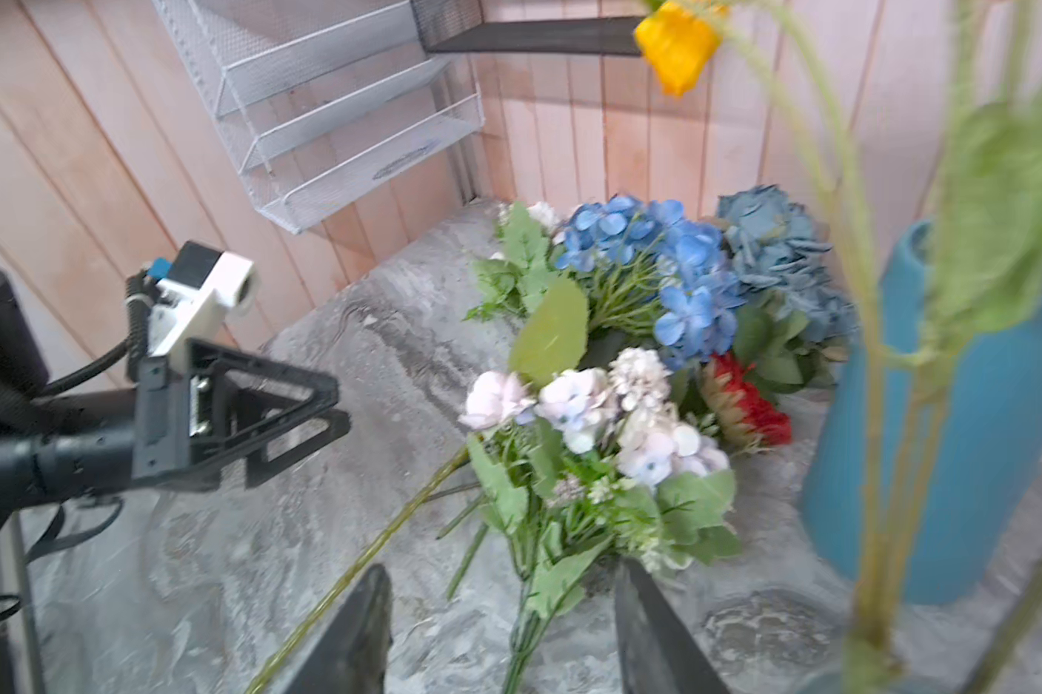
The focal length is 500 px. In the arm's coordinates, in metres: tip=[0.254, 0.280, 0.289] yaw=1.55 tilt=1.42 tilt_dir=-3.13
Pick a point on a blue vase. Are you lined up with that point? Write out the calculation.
Blue vase: at (1014, 379)
Spot straight below the gripper: below the picture
Error right in the picture ≈ 0.206 m
Error up in the picture ≈ 0.104 m
Picture right, in the arm's axes = (cos(yaw), sin(yaw)) = (cos(1.55), sin(1.55)) = (0.021, 1.000)
Picture up, in the arm's axes = (-sin(yaw), cos(yaw)) = (-1.000, 0.021)
Move = error right × picture right + error up × picture up = 0.206 × (0.021, 1.000) + 0.104 × (-1.000, 0.021) = (-0.100, 0.208) m
Target = tip + move = (0.254, 0.280) + (-0.100, 0.208) = (0.154, 0.488) m
Distance to move = √((-0.100)² + 0.208²) = 0.231 m
Lined up (within 0.02 m)? 0.231 ≥ 0.02, so no
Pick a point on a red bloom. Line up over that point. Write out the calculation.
Red bloom: at (752, 422)
Spot straight below the gripper: below the picture
Error right in the picture ≈ 0.151 m
Error up in the picture ≈ 0.205 m
Picture right, in the arm's axes = (cos(yaw), sin(yaw)) = (cos(1.55), sin(1.55)) = (0.021, 1.000)
Picture up, in the arm's axes = (-sin(yaw), cos(yaw)) = (-1.000, 0.021)
Move = error right × picture right + error up × picture up = 0.151 × (0.021, 1.000) + 0.205 × (-1.000, 0.021) = (-0.202, 0.155) m
Target = tip + move = (0.254, 0.280) + (-0.202, 0.155) = (0.052, 0.435) m
Distance to move = √((-0.202)² + 0.155²) = 0.255 m
Already lined up (within 0.02 m)? 0.255 ≥ 0.02, so no
